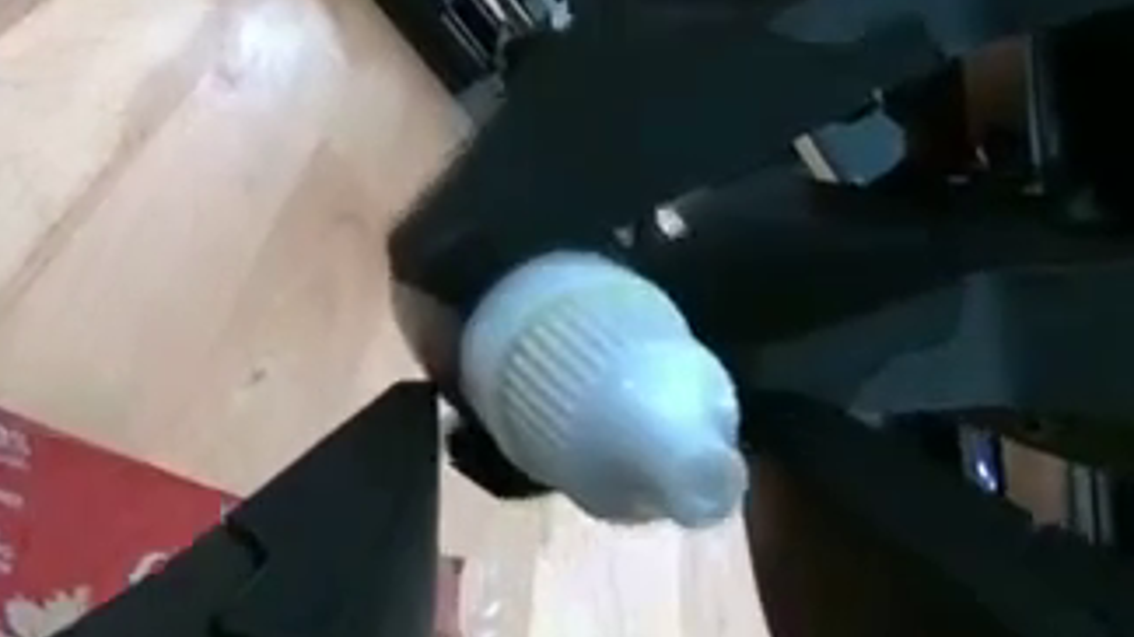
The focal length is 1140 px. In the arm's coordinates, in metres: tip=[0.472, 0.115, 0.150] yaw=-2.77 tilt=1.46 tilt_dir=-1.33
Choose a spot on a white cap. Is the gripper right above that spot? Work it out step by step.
White cap: pixel (600, 397)
Spot straight below the gripper: (587, 422)
Gap right in the picture ≈ -0.015 m
Gap up in the picture ≈ -0.020 m (measured parallel to the ground, though from here the point appears above the landing spot)
Picture right, in the arm's axes = (cos(yaw), sin(yaw)) = (cos(-2.77), sin(-2.77)) = (-0.932, -0.363)
Picture up, in the arm's axes = (-sin(yaw), cos(yaw)) = (0.363, -0.932)
Move = gap right × picture right + gap up × picture up = -0.015 × (-0.932, -0.363) + (-0.020) × (0.363, -0.932) = (0.007, 0.024) m
Target = tip + move = (0.472, 0.115) + (0.007, 0.024) = (0.479, 0.139) m
Distance to move = √(0.007² + 0.024²) = 0.025 m
Lined up (within 0.02 m)? 0.025 ≥ 0.02, so no
